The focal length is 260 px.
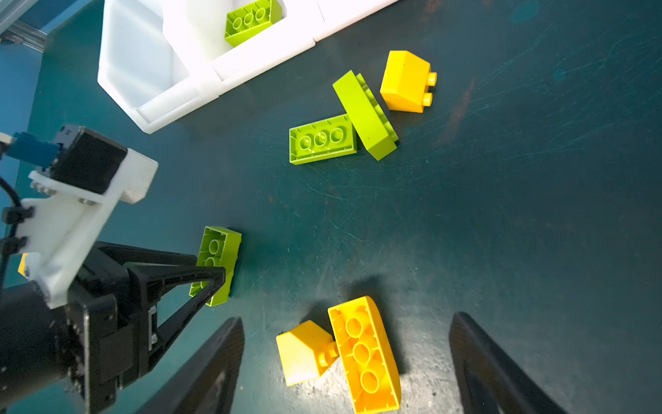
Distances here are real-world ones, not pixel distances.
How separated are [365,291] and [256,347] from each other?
0.390 ft

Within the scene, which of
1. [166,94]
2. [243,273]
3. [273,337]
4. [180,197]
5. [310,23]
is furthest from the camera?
[180,197]

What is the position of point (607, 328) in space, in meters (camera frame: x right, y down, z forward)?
(0.159, 0.065, 0.148)

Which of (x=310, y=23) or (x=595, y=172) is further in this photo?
(x=310, y=23)

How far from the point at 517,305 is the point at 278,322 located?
0.612ft

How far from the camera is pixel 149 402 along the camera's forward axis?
0.065 m

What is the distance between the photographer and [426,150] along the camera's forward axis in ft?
0.659

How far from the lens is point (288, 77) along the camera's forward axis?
267 millimetres

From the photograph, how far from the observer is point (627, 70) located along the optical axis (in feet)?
0.507

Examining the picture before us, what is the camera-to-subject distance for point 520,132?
0.176 meters

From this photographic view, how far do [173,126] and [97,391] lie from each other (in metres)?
0.285

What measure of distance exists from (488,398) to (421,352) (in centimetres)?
11.4

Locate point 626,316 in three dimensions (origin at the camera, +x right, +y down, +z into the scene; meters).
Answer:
(0.167, 0.057, 0.145)

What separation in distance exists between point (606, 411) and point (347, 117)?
0.238 meters

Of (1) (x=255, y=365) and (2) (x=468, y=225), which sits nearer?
(2) (x=468, y=225)

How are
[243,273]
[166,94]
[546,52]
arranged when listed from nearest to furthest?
[546,52] < [243,273] < [166,94]

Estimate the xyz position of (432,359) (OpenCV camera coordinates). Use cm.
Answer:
(7.1, 9.8, 18.4)

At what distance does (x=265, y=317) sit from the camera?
0.801 ft

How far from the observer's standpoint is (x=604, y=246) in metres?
0.152

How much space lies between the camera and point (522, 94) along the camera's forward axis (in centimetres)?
17.7

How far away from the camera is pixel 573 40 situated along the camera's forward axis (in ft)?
0.550

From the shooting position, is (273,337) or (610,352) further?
(273,337)

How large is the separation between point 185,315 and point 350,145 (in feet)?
0.600
